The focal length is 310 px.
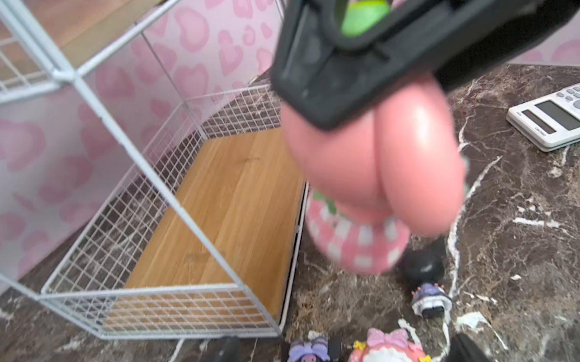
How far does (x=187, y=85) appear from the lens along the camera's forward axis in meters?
0.628

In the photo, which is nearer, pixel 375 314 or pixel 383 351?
pixel 383 351

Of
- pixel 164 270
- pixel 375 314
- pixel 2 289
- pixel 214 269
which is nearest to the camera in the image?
pixel 375 314

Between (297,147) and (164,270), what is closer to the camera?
(297,147)

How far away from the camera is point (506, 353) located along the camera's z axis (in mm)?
214

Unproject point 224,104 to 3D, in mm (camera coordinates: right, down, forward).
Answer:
(-129, -147, 667)

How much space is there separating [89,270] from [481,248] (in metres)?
0.461

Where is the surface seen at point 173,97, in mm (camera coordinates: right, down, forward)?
(-207, -146, 615)

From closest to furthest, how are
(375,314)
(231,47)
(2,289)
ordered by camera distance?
(375,314) → (2,289) → (231,47)

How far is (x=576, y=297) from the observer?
217mm

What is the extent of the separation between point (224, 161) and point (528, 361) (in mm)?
419

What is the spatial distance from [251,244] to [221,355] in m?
0.276

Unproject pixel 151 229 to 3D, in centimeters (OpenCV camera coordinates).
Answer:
(-18.0, 6.0, 45.9)

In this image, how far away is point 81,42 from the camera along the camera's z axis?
147mm

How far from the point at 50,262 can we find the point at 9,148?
5.95 inches

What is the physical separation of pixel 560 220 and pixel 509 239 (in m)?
0.052

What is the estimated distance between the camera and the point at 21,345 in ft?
1.294

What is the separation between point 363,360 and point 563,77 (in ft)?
1.499

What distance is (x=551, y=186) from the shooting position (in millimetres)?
286

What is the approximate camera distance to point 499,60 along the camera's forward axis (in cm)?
8.5

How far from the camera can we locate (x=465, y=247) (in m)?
0.279

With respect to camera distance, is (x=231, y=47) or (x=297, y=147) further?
(x=231, y=47)

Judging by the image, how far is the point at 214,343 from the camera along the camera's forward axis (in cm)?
31.0
